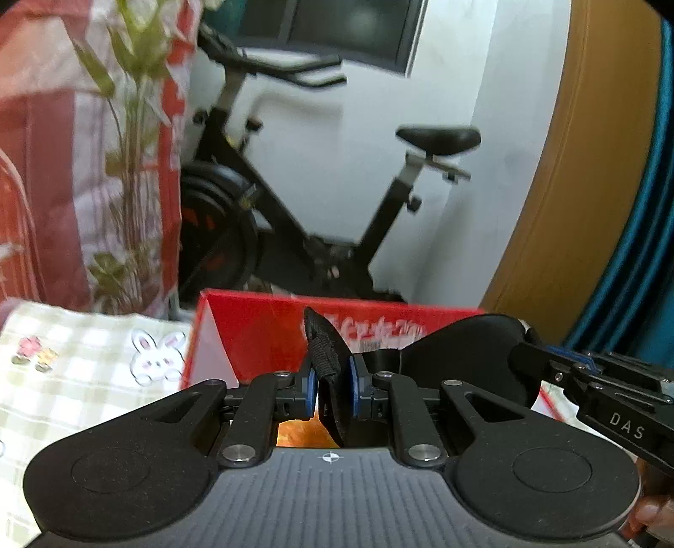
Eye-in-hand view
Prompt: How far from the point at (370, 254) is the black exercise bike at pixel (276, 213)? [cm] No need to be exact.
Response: 32 cm

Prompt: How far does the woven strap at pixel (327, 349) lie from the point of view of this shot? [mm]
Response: 130 mm

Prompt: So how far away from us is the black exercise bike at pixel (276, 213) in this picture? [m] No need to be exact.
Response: 0.95 m

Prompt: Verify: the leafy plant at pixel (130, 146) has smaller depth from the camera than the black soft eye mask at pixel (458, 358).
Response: no

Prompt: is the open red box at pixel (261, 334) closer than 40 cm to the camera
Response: yes

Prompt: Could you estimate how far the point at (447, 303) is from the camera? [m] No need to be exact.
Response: 1.04 m

